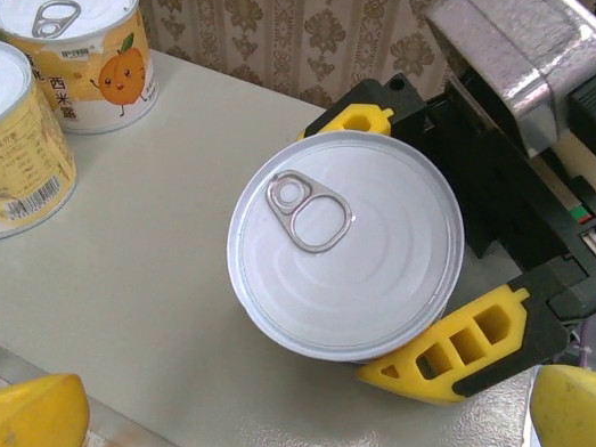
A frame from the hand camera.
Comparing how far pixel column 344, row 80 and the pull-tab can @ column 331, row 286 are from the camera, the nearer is the pull-tab can @ column 331, row 286.
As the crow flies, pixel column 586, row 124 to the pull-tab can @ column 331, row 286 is 8.1 cm.
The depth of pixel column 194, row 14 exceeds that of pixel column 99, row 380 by 58.8 cm.
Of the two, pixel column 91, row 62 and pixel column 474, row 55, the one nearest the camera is pixel column 474, row 55.
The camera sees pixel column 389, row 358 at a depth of 15.3 cm.
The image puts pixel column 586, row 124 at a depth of 10.6 cm.
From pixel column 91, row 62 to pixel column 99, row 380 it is 15.9 cm.
